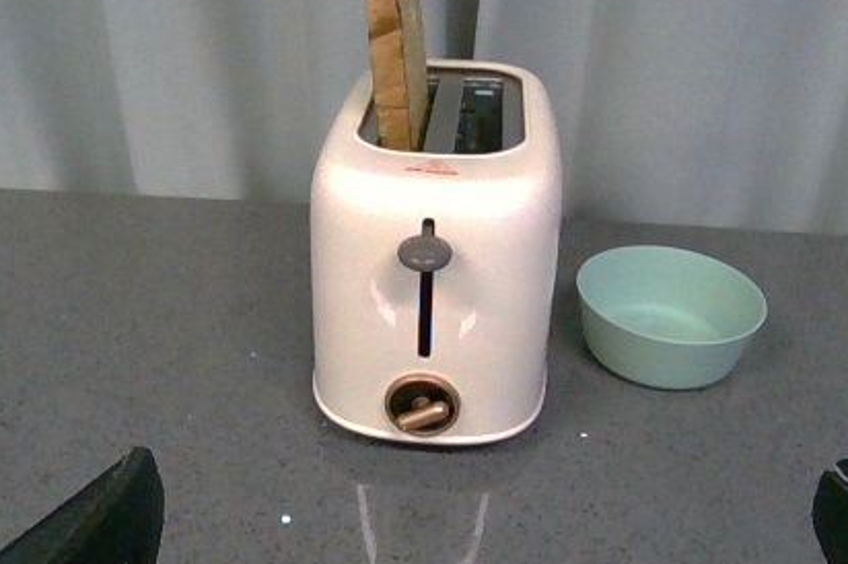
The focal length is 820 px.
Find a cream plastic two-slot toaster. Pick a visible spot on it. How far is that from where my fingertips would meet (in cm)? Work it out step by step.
Where the fingertips would meet: at (480, 483), depth ≈ 10.2 cm
Cream plastic two-slot toaster: at (435, 237), depth ≈ 36.8 cm
Forward = object depth - fingertip depth = 36.8 - 10.2 = 26.6 cm
Right of the fingertips ≈ 0.3 cm
Down from the fingertips ≈ -5.4 cm
Total distance = √(forward² + right² + down²) = √(26.6² + 0.3² + (-5.4)²) = 27.1 cm
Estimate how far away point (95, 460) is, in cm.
44.9
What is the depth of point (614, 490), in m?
0.44
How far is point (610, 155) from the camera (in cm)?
70.3
